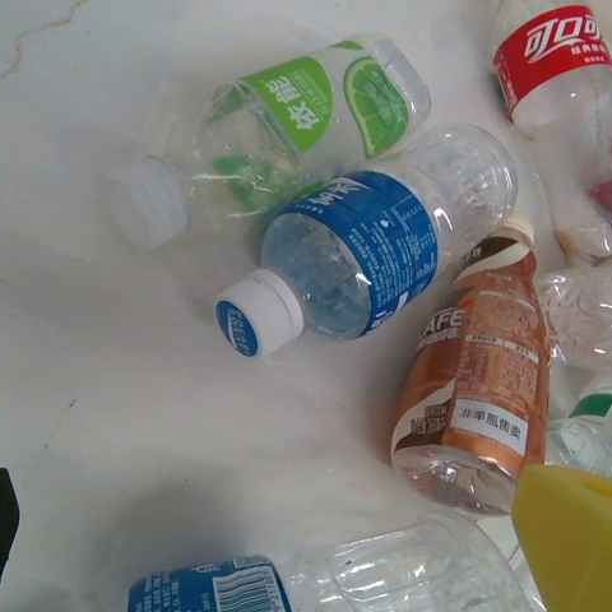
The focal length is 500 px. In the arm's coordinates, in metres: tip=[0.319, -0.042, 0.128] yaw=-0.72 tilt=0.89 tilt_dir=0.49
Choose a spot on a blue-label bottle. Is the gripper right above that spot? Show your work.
Blue-label bottle: at (329, 582)
Going straight down, the gripper lands at: (145, 494)
Offset right in the image ≈ 0.077 m
Offset up in the image ≈ -0.035 m
Image right, in the arm's axes = (cos(yaw), sin(yaw)) = (cos(-0.72), sin(-0.72)) = (0.752, -0.659)
Image up, in the arm's axes = (-sin(yaw), cos(yaw)) = (0.659, 0.752)
Move = offset right × image right + offset up × image up = 0.077 × (0.752, -0.659) + (-0.035) × (0.659, 0.752) = (0.035, -0.077) m
Goal = tip + move = (0.319, -0.042) + (0.035, -0.077) = (0.354, -0.119) m
Distance to move = √(0.035² + (-0.077)²) = 0.085 m
Lined up (within 0.02 m)? 0.085 ≥ 0.02, so no
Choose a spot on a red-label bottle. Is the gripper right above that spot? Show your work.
Red-label bottle: at (560, 88)
Going straight down, the gripper lands at: (145, 494)
Offset right in the image ≈ 0.232 m
Offset up in the image ≈ 0.236 m
Image right, in the arm's axes = (cos(yaw), sin(yaw)) = (cos(-0.72), sin(-0.72)) = (0.752, -0.659)
Image up, in the arm's axes = (-sin(yaw), cos(yaw)) = (0.659, 0.752)
Move = offset right × image right + offset up × image up = 0.232 × (0.752, -0.659) + 0.236 × (0.659, 0.752) = (0.330, 0.025) m
Goal = tip + move = (0.319, -0.042) + (0.330, 0.025) = (0.649, -0.017) m
Distance to move = √(0.330² + 0.025²) = 0.331 m
Lined up (within 0.02 m)? 0.331 ≥ 0.02, so no
